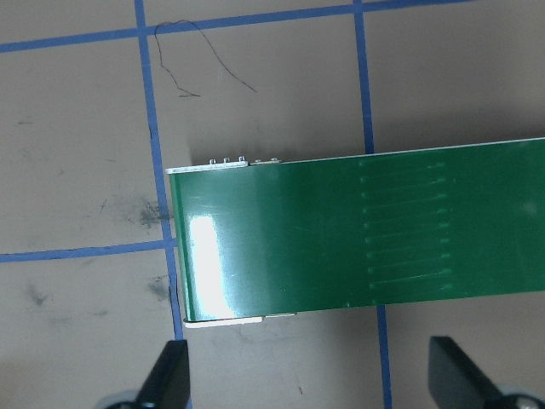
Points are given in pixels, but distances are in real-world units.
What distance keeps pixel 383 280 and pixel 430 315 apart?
11.8cm

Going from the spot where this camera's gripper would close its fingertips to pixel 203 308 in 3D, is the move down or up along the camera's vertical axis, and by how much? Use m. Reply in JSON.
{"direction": "down", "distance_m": 0.047}

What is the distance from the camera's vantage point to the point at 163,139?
1.486 feet

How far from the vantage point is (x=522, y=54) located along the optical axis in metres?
0.44

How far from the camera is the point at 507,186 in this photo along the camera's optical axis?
1.268ft

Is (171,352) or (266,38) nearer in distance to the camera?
(171,352)

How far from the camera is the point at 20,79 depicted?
450 mm

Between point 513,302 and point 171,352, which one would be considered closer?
point 171,352

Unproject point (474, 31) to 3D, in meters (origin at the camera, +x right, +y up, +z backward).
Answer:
(0.221, 0.192, -0.438)

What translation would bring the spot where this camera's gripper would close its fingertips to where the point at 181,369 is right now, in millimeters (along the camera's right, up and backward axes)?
(-44, 2, 25)

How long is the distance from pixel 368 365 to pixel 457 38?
15.40 inches

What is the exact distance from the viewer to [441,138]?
44.8cm

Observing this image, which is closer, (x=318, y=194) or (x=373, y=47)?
(x=318, y=194)

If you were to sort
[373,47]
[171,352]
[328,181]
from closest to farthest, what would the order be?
[171,352] → [328,181] → [373,47]

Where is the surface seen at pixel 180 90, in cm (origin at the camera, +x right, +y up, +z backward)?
(-10.8, 12.9, -44.8)

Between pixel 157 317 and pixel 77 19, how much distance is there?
35.5 centimetres

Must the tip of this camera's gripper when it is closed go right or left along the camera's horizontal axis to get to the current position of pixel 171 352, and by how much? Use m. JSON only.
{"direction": "left", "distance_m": 0.047}

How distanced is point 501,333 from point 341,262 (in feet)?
0.77

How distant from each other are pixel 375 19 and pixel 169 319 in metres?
0.42

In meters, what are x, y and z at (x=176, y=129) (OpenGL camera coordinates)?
(-0.114, 0.086, -0.452)

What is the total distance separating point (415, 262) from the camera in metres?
0.39

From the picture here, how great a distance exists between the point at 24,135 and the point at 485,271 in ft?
1.73

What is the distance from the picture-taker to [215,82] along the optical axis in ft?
1.47

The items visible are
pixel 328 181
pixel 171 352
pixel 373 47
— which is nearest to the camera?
pixel 171 352

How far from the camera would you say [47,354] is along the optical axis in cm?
47.8

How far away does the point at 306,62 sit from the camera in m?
0.44

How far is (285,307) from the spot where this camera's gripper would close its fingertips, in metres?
0.24
